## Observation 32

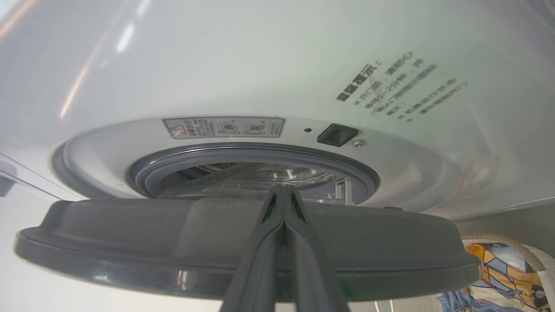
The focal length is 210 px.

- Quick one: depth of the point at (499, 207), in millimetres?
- 305 millimetres.
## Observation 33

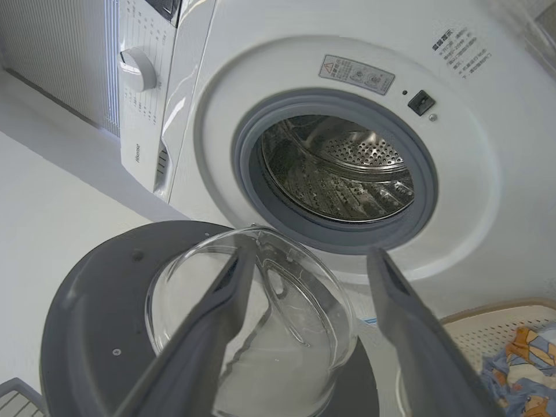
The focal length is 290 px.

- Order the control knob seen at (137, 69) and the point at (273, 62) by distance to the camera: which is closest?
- The point at (273, 62).
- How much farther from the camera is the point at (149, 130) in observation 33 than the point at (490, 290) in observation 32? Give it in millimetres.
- 201 millimetres.
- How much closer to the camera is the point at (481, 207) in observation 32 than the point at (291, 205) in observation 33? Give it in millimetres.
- 268 millimetres.
